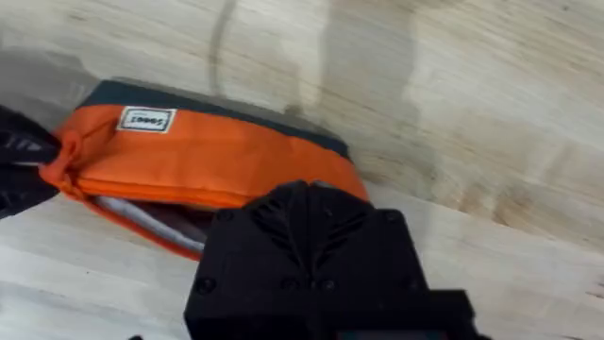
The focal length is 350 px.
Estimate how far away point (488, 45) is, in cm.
25.9
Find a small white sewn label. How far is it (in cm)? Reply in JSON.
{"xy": [147, 119], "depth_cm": 24.1}
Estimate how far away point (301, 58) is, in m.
0.266
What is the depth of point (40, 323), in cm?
38.4
